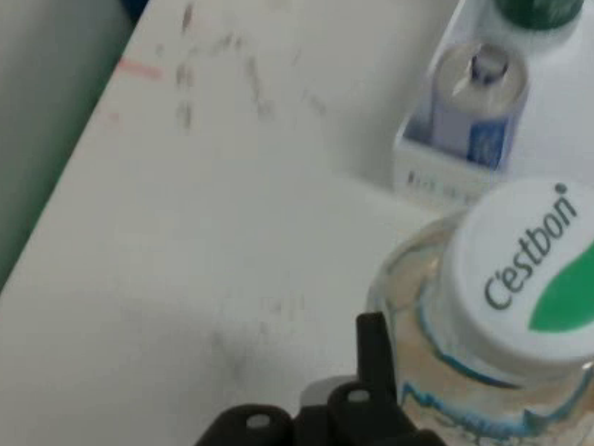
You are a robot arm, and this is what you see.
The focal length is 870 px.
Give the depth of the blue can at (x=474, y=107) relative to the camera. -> 17.8 inches
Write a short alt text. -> A capped clear bottle near a black gripper on a scuffed white surface, with a can in a white tray behind it.
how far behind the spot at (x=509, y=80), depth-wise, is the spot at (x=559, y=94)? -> 5.3 inches
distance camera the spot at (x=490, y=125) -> 18.0 inches
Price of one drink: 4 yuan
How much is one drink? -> 4 yuan
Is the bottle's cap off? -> No, the bottle has its cap on.
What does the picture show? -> It shows a white surface with dark marks, a clear bottle with a white and green cap, part of a black gripper, and a white tray holding a silver-topped can.
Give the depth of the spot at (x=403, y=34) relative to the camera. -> 24.6 inches
